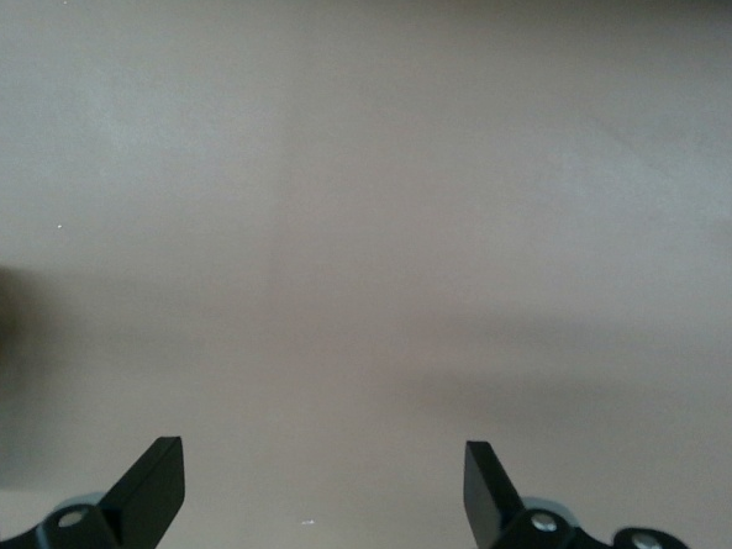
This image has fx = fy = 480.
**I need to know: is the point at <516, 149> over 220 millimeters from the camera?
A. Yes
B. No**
A

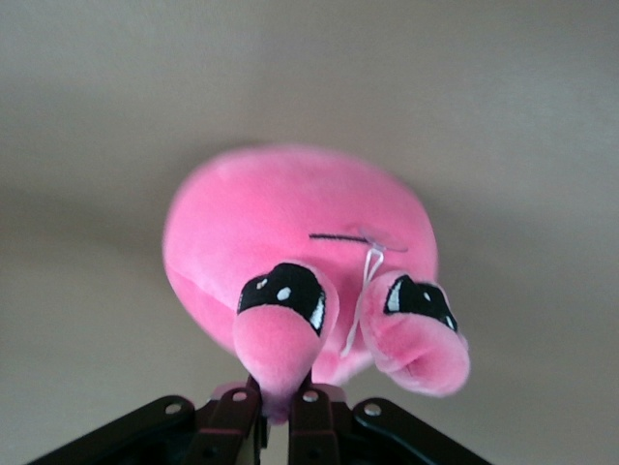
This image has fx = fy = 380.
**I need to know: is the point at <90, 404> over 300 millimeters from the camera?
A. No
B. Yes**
B

